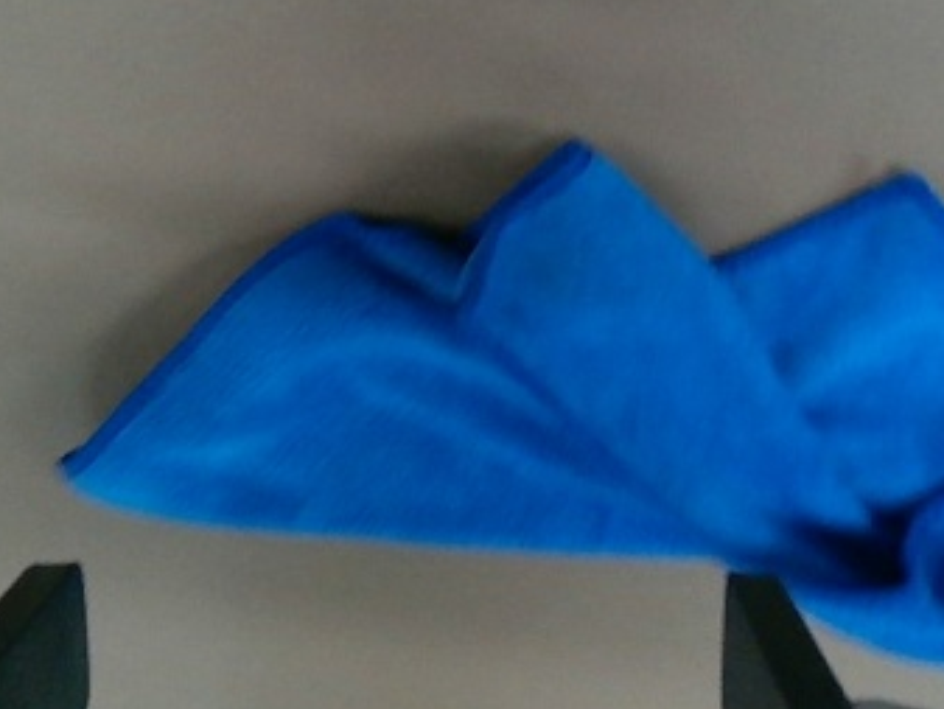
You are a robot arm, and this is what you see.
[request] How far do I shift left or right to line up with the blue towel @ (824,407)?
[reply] 4.4 inches to the right
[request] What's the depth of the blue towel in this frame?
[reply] 12.5 inches
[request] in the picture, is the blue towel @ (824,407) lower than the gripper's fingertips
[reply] no
